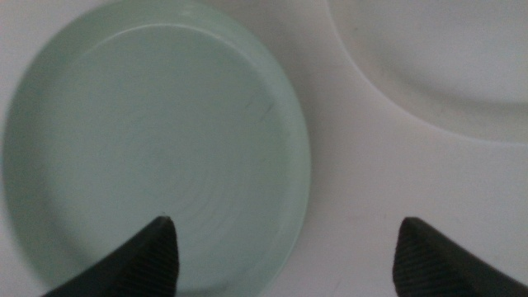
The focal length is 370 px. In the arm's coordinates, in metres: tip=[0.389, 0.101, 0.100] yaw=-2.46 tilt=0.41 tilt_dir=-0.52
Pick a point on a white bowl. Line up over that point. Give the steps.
White bowl: at (445, 58)
Where the gripper would land: (298, 214)
Offset right in the picture ≈ 0.075 m
Offset up in the picture ≈ 0.082 m
Picture right, in the arm's axes = (cos(yaw), sin(yaw)) = (cos(-2.46), sin(-2.46)) = (-0.777, -0.630)
Picture up, in the arm's axes = (-sin(yaw), cos(yaw)) = (0.630, -0.777)
Move = offset right × picture right + offset up × picture up = 0.075 × (-0.777, -0.630) + 0.082 × (0.630, -0.777) = (-0.007, -0.111) m
Goal = tip + move = (0.389, 0.101) + (-0.007, -0.111) = (0.382, -0.010) m
Distance to move = √((-0.007)² + (-0.111)²) = 0.111 m
Lined up already (within 0.02 m)? 0.111 ≥ 0.02, so no
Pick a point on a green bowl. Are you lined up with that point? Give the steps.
Green bowl: at (157, 148)
Where the gripper would land: (298, 214)
Offset right in the picture ≈ -0.083 m
Offset up in the picture ≈ 0.035 m
Picture right, in the arm's axes = (cos(yaw), sin(yaw)) = (cos(-2.46), sin(-2.46)) = (-0.777, -0.630)
Picture up, in the arm's axes = (-sin(yaw), cos(yaw)) = (0.630, -0.777)
Move = offset right × picture right + offset up × picture up = -0.083 × (-0.777, -0.630) + 0.035 × (0.630, -0.777) = (0.087, 0.025) m
Goal = tip + move = (0.389, 0.101) + (0.087, 0.025) = (0.476, 0.126) m
Distance to move = √(0.087² + 0.025²) = 0.091 m
Lined up (within 0.02 m)? 0.091 ≥ 0.02, so no
